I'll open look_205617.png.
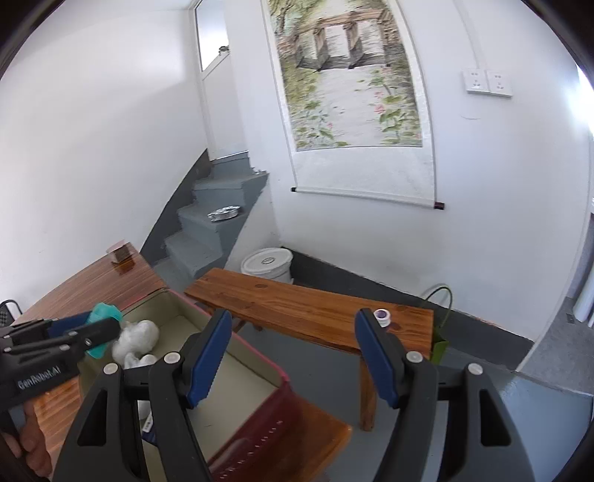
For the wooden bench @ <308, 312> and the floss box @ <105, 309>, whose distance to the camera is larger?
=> The wooden bench
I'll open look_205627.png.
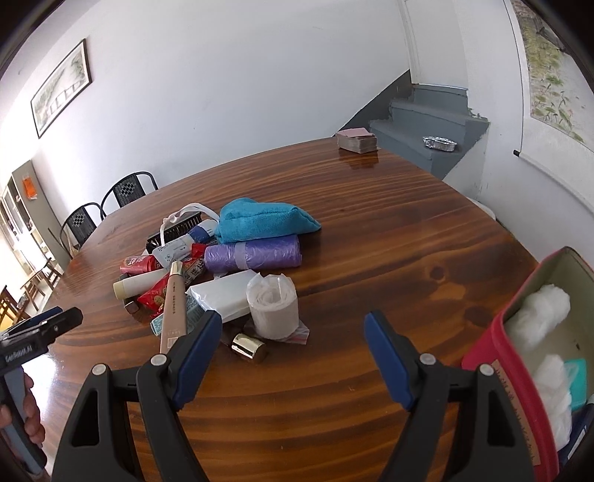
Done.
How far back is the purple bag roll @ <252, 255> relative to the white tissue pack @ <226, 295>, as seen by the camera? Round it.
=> 2 inches
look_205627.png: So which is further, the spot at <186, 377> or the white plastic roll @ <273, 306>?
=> The white plastic roll @ <273, 306>
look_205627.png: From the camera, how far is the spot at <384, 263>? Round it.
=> 9 inches
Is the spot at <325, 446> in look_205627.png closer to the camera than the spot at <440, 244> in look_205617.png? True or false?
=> True
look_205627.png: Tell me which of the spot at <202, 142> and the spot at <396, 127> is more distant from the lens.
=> The spot at <202, 142>
